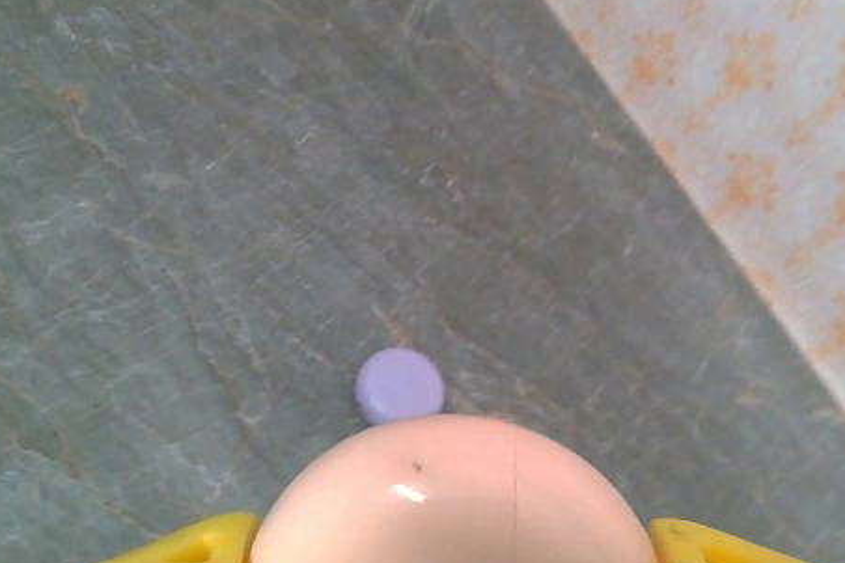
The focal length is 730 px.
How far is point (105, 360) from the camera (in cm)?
35.8
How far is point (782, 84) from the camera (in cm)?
55.9
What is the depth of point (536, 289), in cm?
49.3
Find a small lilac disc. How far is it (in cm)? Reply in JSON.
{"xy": [401, 384], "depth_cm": 39.3}
